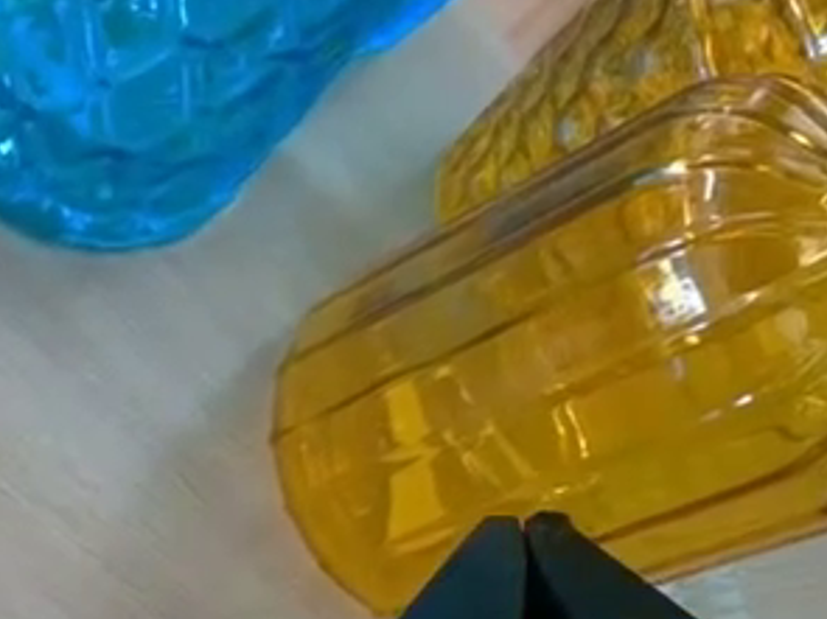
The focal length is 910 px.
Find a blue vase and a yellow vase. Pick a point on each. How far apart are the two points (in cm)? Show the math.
Blue vase: at (113, 29), depth: about 11.3 cm
Yellow vase: at (660, 354), depth: about 10.5 cm
Gap across the image: about 7.8 cm
Depth gap = 11.3 - 10.5 = 0.8 cm
Distance = sqrt(gap across the image^2 + depth gap^2) = sqrt(7.8^2 + 0.8^2) = 7.8 cm
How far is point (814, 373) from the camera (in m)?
0.099
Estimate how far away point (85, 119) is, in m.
0.125
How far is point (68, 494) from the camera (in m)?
0.133
